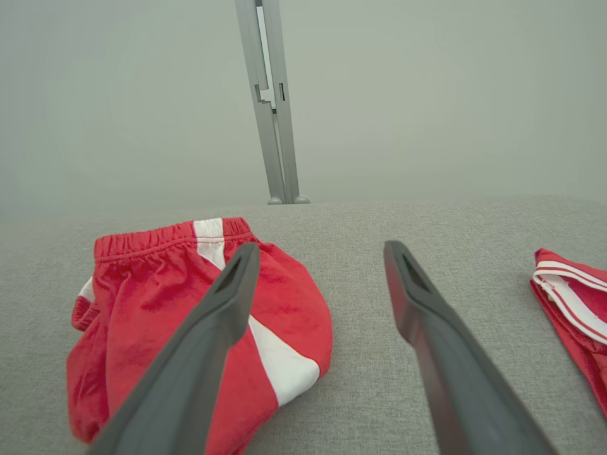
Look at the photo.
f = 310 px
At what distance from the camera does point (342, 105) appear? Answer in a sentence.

The camera is separated from point (342, 105) by 0.657 metres.

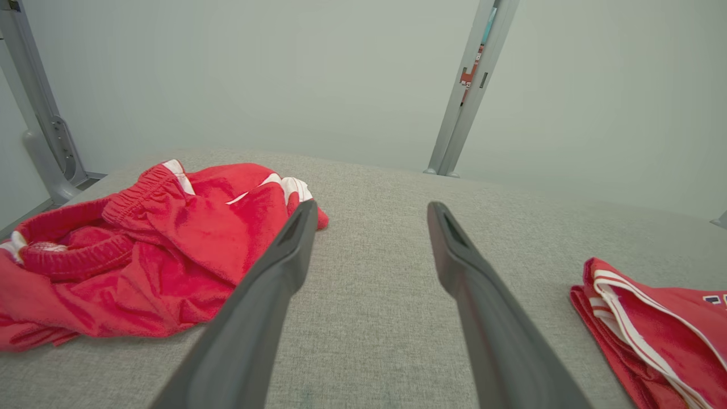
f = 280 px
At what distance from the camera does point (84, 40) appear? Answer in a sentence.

The camera is separated from point (84, 40) by 0.584 metres.

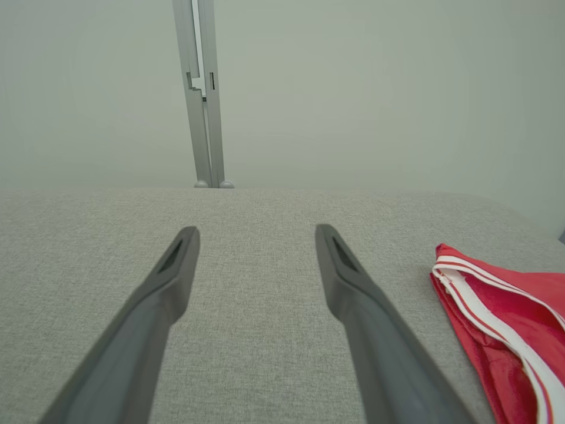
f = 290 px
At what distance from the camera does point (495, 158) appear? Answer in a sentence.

The camera is separated from point (495, 158) by 0.729 metres.

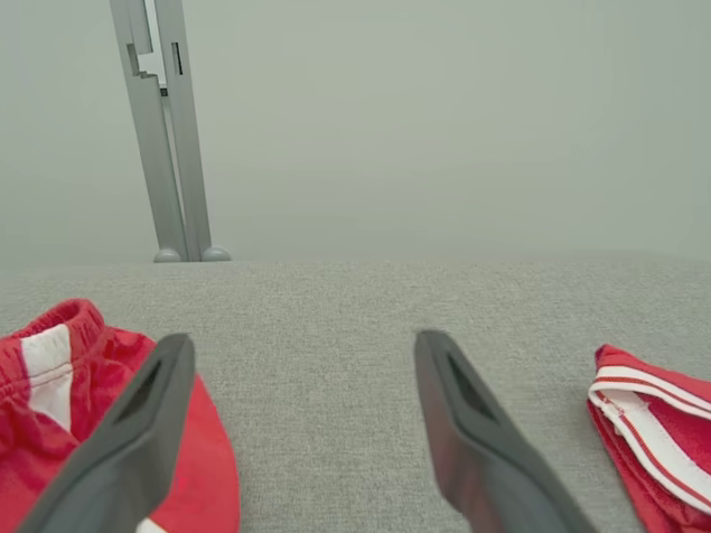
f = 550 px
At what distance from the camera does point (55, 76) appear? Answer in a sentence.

The camera is separated from point (55, 76) by 0.634 metres.

